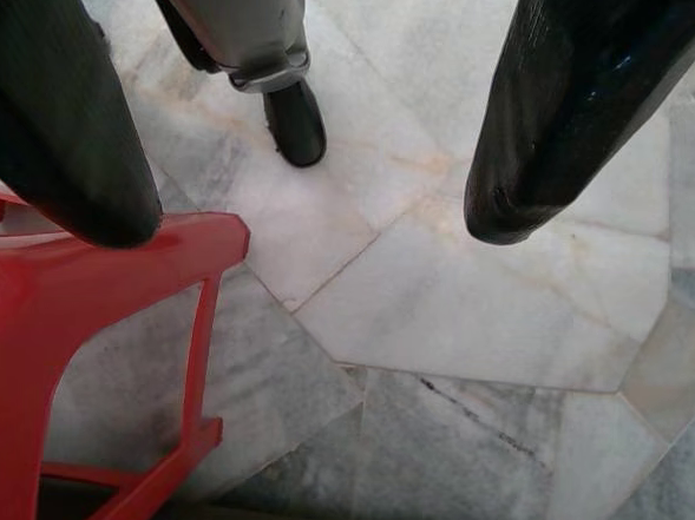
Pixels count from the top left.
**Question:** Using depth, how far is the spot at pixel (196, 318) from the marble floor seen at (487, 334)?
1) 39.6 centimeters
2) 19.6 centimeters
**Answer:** 1

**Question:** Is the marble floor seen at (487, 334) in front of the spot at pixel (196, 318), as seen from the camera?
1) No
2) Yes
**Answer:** 1

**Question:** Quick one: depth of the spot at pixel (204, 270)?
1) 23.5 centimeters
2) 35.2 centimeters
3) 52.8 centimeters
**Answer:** 3

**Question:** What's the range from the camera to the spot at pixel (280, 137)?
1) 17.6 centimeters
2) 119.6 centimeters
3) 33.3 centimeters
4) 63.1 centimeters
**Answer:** 4

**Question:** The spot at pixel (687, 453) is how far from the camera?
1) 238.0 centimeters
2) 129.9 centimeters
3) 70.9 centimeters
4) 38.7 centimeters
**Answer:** 3

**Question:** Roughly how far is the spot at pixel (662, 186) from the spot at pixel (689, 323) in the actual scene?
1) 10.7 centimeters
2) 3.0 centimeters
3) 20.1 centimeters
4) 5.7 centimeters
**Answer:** 3

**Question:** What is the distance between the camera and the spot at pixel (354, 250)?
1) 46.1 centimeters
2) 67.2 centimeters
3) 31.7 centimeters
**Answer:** 2

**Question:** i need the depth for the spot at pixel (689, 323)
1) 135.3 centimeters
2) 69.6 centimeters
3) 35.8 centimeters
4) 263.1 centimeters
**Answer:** 2

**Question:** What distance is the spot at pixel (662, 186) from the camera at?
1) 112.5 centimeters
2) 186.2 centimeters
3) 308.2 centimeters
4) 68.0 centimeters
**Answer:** 4

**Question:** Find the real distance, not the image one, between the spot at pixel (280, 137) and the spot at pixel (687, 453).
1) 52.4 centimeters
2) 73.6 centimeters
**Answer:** 2

